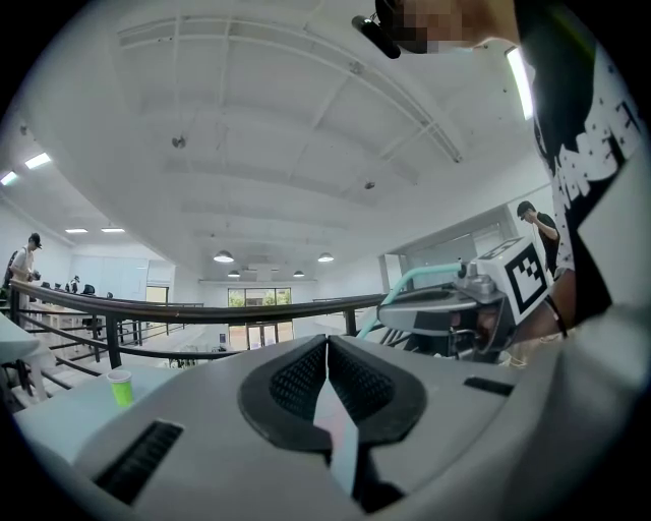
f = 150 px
Prompt: Please compare pixel (422, 331) and pixel (196, 176) and say which is nearer to the camera.
Response: pixel (422, 331)

Prompt: From the camera, how far is pixel (270, 234) in m? No need to be exact. Leave out the unit.
Response: 5.6

Prompt: Which sits closer to the camera, pixel (367, 301) or pixel (359, 121), in this frame?
Response: pixel (367, 301)

